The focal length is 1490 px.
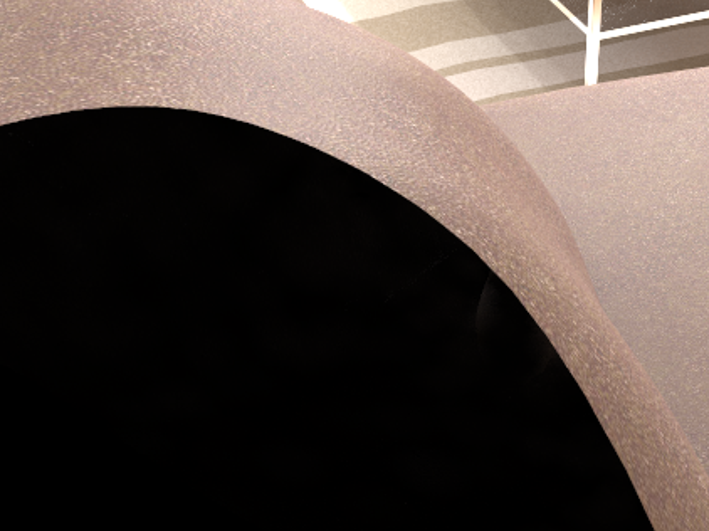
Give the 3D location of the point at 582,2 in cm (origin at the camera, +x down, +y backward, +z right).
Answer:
(-44, -253, 38)

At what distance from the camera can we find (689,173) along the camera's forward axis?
4.88 ft

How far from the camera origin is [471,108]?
1.18 metres

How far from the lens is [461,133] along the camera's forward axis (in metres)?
1.07

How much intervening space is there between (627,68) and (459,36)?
1.16ft

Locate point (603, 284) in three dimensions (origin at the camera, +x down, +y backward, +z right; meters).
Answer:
(0.02, -1.33, 0.22)

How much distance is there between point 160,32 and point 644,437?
1.35 feet

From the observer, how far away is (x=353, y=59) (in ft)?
3.49

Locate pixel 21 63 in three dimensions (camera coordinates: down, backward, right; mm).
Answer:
(-130, -965, -215)

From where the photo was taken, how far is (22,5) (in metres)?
1.06

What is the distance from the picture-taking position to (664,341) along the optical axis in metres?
1.26

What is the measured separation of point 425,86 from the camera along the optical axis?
3.64 feet

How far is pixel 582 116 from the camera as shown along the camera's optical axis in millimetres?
1626

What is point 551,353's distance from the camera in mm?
1252
